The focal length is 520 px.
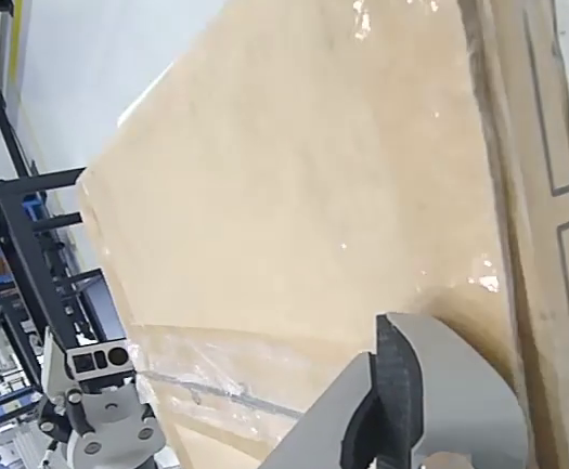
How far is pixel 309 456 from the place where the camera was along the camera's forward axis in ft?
0.28

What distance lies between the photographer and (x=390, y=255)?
12.6 centimetres

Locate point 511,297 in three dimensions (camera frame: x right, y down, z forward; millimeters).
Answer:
(50, 14, 112)

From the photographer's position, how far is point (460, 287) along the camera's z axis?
0.12m

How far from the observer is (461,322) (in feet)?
0.38

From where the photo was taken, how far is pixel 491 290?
0.12 metres

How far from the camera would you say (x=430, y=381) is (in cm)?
8.5

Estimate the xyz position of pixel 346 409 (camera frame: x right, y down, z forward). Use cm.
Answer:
(1.1, 3.3, 9.6)

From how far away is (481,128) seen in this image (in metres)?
0.11

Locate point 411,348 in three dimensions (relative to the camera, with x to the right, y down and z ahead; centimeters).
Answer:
(2.2, 2.1, 9.3)

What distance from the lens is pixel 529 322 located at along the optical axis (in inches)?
4.35

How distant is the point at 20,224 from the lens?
0.87m
